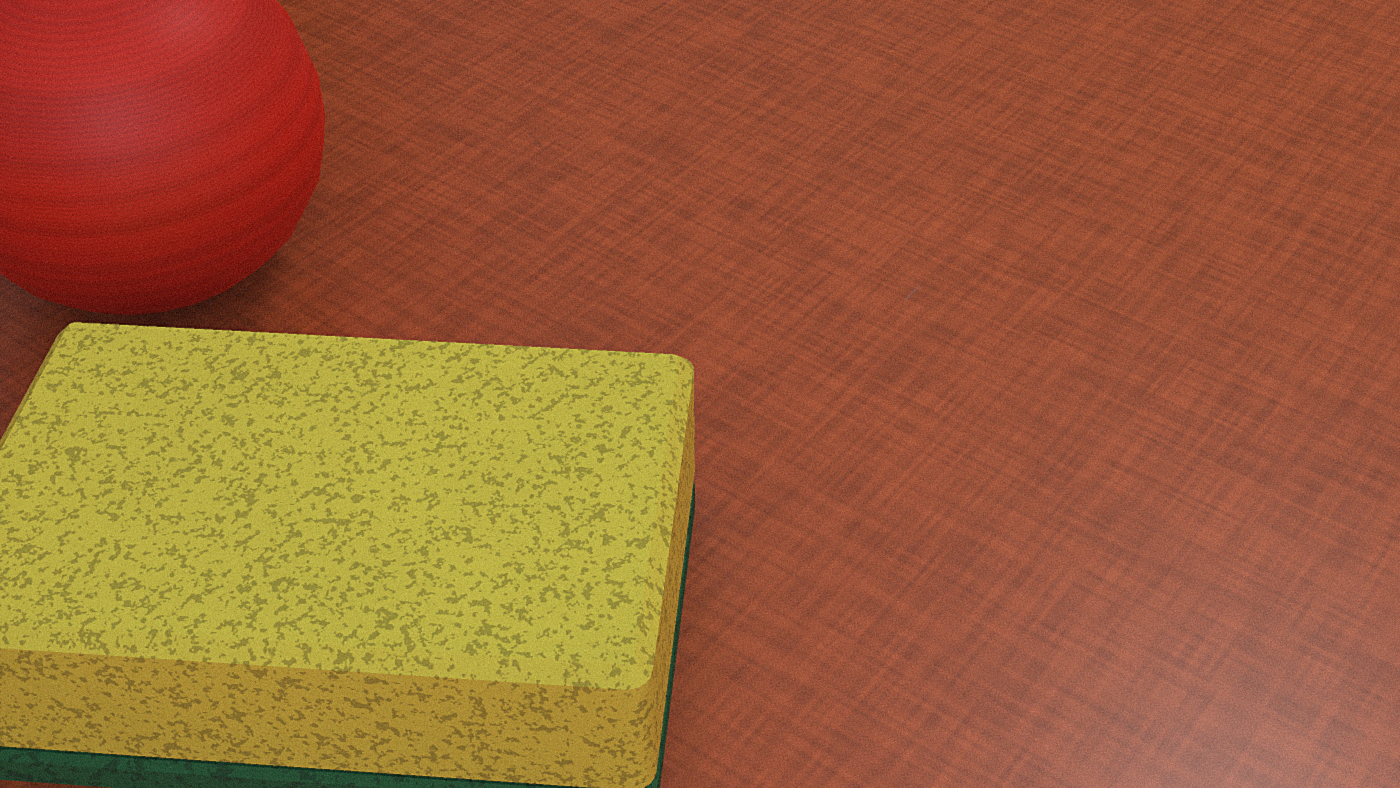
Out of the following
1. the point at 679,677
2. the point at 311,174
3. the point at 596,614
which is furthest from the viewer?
the point at 311,174

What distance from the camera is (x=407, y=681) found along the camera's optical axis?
0.659 feet

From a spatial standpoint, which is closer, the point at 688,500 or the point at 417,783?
the point at 417,783

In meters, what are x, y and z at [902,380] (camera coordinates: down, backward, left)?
(-0.002, -0.276, -0.031)

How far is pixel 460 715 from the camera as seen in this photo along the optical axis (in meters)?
0.204

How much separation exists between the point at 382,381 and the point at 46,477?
0.043 meters

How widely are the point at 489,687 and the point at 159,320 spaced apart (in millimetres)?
117

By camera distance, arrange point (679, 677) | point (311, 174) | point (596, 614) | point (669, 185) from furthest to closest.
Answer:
point (669, 185)
point (311, 174)
point (679, 677)
point (596, 614)

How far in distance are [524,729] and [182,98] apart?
0.108 m

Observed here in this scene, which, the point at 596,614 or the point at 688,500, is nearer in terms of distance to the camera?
the point at 596,614

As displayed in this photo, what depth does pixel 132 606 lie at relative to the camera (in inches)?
8.07

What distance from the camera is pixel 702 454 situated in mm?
264

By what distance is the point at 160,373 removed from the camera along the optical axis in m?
0.235

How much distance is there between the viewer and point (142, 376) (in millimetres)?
234

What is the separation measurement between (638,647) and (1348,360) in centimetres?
13.7

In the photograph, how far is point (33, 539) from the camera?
213 mm

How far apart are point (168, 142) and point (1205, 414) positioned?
15.7 cm

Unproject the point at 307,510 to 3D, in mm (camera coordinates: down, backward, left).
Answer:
(14, -216, 47)

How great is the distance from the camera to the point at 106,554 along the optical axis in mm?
211

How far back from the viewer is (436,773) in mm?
212

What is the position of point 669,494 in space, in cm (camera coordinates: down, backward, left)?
(1.2, -21.9, 0.4)

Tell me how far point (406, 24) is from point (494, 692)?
0.190 m
